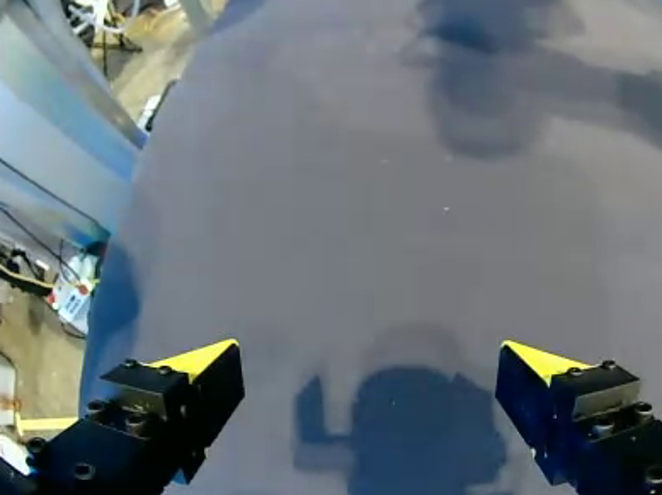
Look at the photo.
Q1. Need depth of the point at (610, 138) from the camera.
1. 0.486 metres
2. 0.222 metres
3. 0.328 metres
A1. 2.

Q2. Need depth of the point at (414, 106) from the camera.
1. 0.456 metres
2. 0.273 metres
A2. 2.

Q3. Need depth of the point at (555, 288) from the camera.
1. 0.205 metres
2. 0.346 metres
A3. 1.

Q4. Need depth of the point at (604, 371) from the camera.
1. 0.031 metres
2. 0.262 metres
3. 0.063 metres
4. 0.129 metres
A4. 3.

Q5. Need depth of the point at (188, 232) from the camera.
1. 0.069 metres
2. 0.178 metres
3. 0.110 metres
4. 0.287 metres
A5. 4.

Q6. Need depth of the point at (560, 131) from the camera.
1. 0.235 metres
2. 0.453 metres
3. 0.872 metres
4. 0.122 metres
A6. 1.

